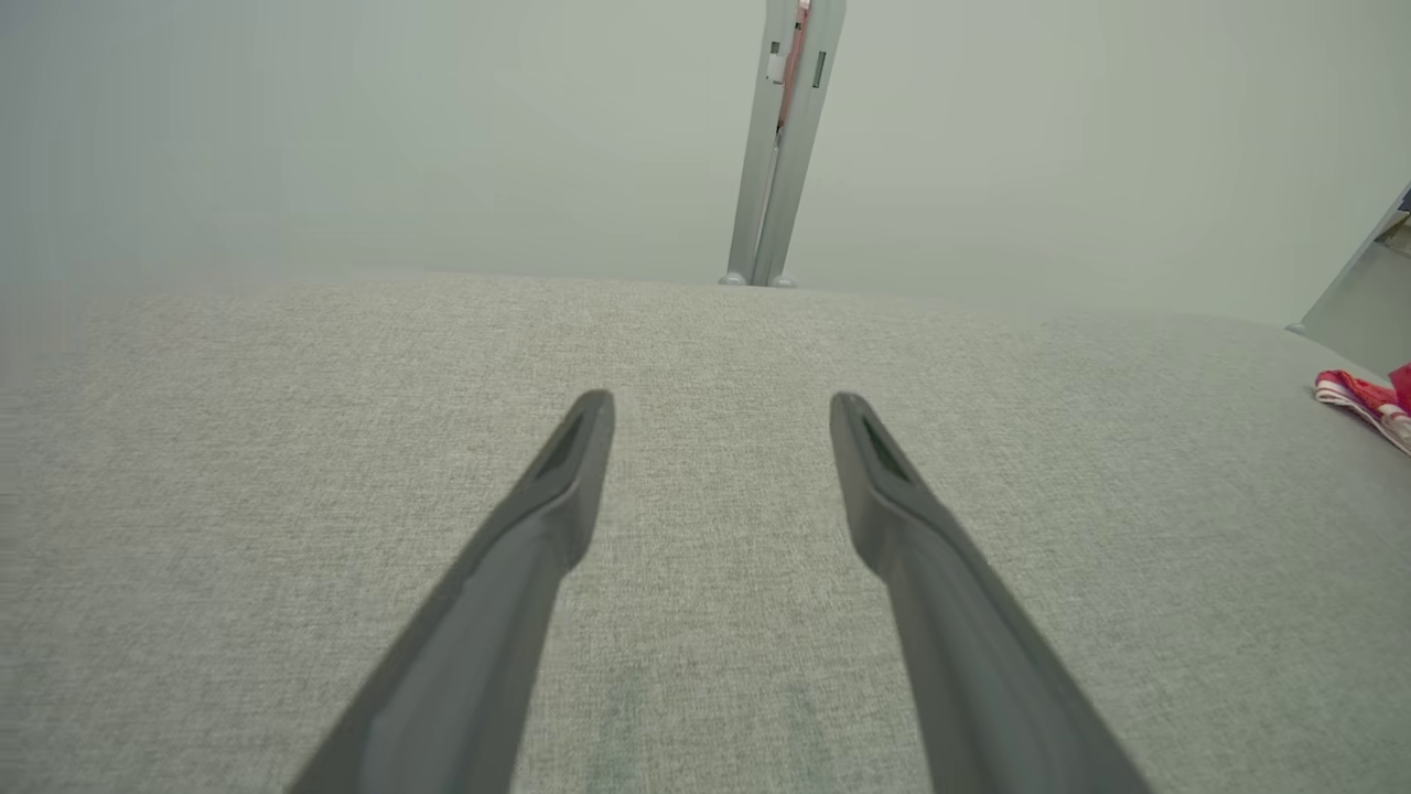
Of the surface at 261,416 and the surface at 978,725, the surface at 978,725 is higher.
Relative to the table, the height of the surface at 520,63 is 7 centimeters.
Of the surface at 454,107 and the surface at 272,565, the surface at 454,107 is higher.
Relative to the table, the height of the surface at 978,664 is 11 centimeters.
